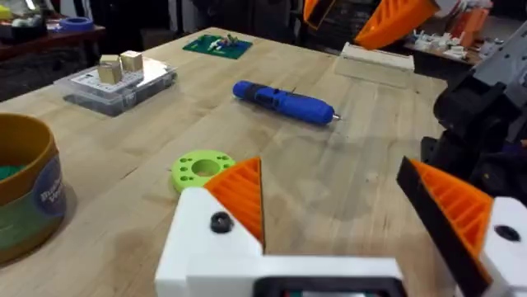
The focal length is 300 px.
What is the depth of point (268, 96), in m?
0.578
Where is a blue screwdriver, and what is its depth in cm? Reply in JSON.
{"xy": [284, 101], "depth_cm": 56.4}
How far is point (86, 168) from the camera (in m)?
0.411
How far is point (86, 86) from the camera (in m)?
0.531
